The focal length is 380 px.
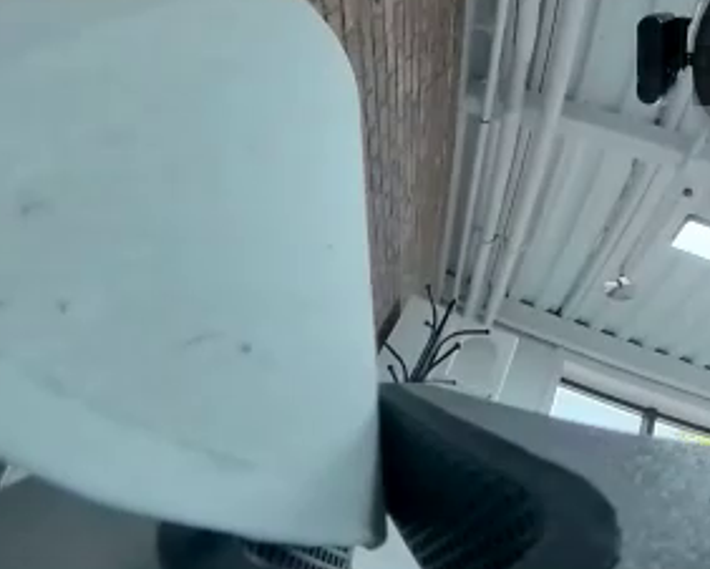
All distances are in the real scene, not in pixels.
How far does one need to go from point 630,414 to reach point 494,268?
75.32 inches

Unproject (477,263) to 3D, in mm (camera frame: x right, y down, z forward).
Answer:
(774, -121, 2363)

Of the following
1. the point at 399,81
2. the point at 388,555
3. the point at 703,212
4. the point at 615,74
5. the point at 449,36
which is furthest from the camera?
the point at 388,555

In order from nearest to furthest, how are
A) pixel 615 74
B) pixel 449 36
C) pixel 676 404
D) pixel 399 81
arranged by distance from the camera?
1. pixel 399 81
2. pixel 449 36
3. pixel 615 74
4. pixel 676 404

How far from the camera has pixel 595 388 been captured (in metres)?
2.92

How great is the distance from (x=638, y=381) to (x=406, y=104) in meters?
2.96

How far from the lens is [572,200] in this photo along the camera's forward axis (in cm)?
207.7

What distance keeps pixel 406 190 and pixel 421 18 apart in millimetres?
638

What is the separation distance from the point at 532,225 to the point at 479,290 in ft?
1.88

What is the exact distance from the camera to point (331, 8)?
621mm

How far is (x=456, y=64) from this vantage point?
1385 millimetres

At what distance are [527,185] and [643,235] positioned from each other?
94.3cm

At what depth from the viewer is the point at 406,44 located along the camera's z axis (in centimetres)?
95.0

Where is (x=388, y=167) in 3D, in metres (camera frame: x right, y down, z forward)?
(0.111, -0.378, 1.191)

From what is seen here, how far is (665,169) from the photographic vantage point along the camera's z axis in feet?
5.20

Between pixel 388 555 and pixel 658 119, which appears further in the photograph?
pixel 388 555

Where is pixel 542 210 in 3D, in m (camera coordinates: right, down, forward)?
(1.208, -0.444, 2.260)

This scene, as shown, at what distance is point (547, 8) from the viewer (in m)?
1.22

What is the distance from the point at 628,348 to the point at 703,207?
1.47 m

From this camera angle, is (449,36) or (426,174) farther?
(426,174)

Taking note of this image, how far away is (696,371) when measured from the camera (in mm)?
2508

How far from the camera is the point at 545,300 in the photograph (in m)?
2.91

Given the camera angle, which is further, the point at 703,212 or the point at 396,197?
the point at 703,212
